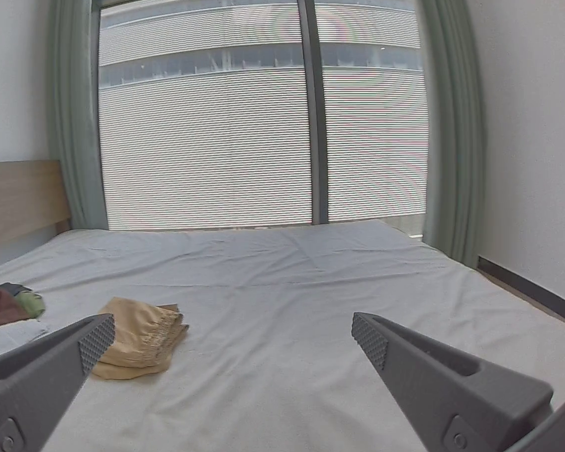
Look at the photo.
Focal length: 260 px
the spot at (225, 0) range from camera = 1.3 m.
the spot at (35, 314) depth (from camera) = 0.5 m.
depth of the spot at (82, 223) = 1.3 m.
